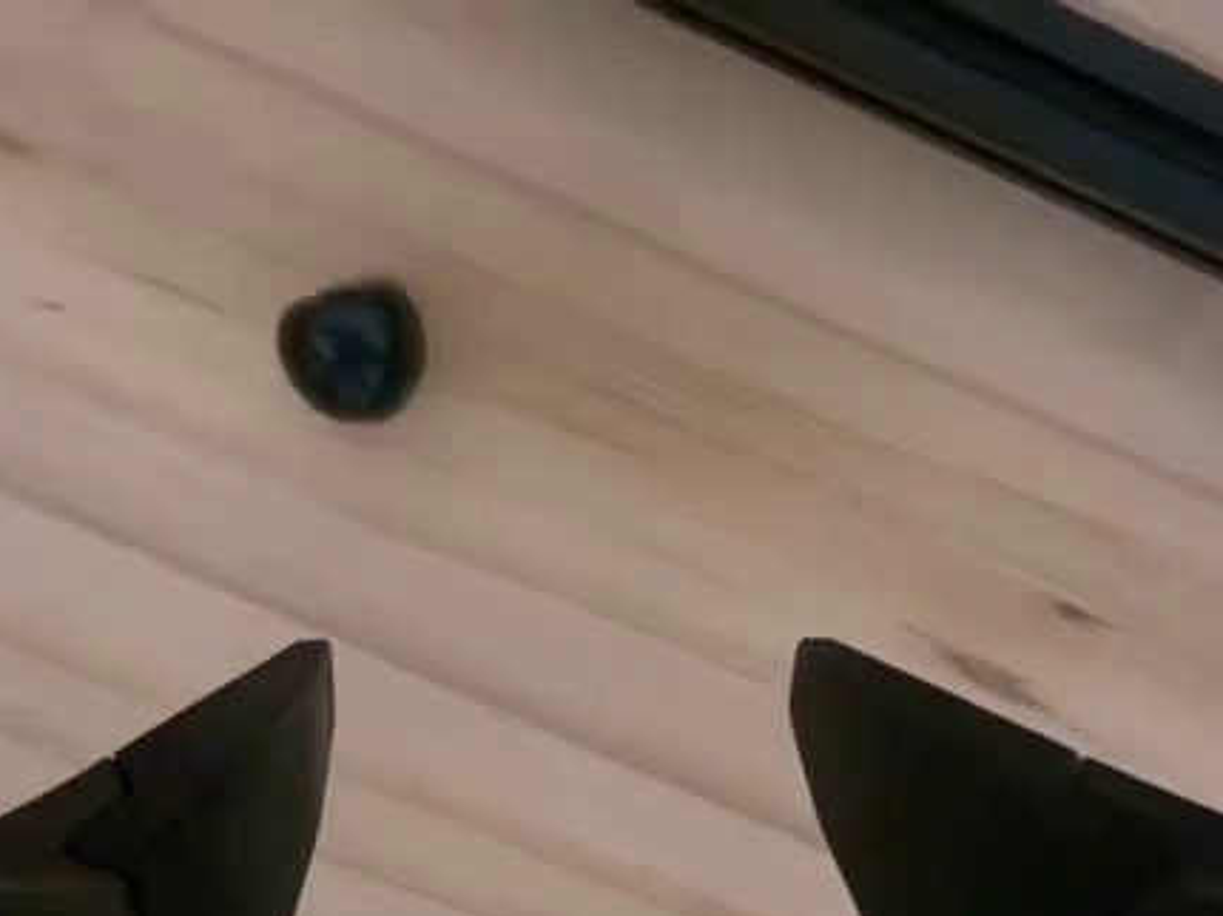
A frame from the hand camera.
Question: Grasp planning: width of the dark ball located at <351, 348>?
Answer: Around 0.03 meters.

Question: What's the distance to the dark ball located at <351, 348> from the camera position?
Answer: Around 0.17 meters.

